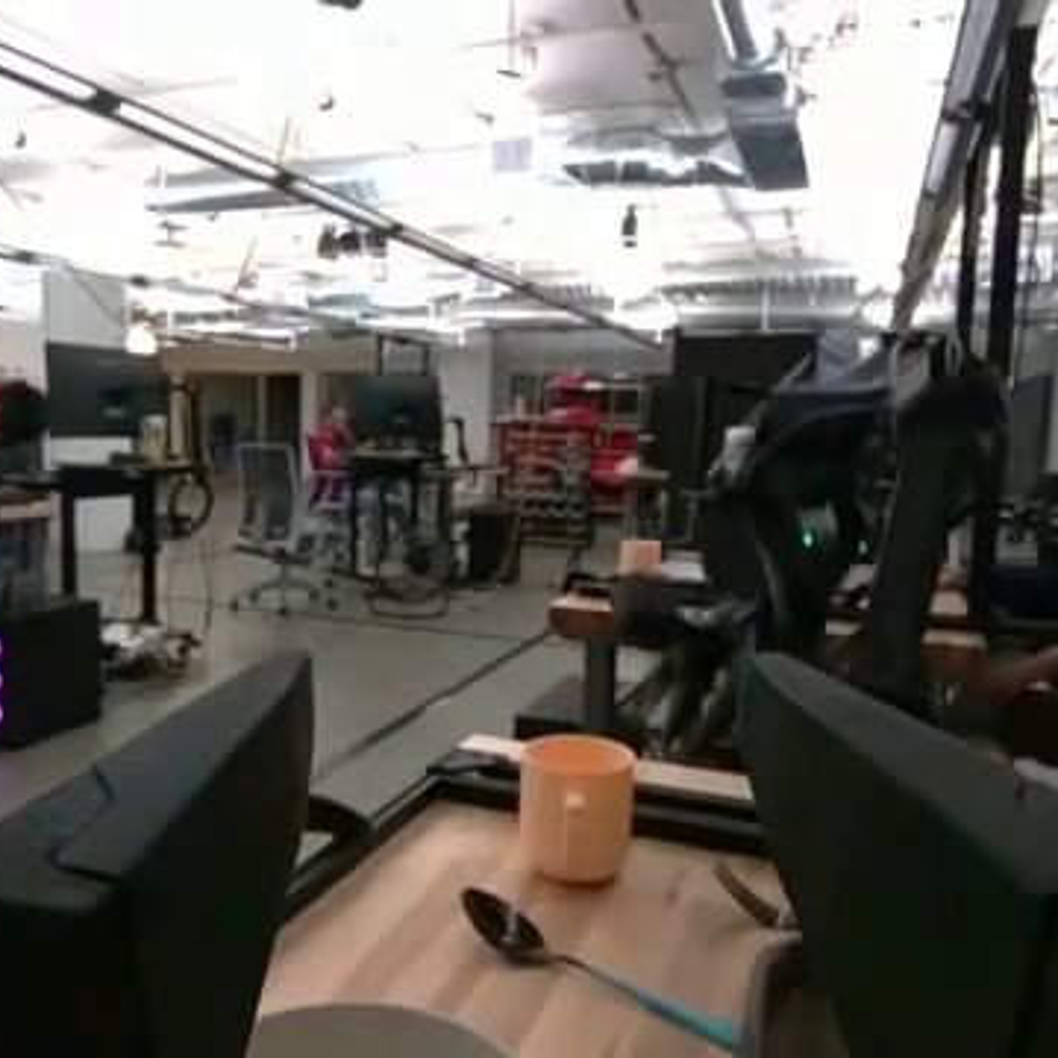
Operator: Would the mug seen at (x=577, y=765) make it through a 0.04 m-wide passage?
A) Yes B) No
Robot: B
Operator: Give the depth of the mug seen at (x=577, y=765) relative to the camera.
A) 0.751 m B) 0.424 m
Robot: A
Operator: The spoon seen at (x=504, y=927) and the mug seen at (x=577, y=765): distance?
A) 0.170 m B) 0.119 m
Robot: A
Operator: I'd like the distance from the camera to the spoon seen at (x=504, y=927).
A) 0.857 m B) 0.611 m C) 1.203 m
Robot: B
